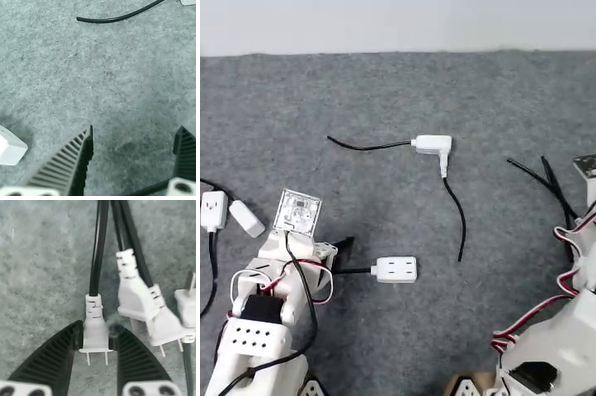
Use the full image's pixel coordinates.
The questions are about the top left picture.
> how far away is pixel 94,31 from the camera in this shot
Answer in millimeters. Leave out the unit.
238
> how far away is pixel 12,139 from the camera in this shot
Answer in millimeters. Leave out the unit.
173
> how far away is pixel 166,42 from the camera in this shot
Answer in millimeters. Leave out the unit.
213
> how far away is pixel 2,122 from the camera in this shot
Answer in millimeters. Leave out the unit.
206
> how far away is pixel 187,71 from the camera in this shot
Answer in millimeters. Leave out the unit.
193
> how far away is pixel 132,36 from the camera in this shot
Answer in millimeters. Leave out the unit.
226
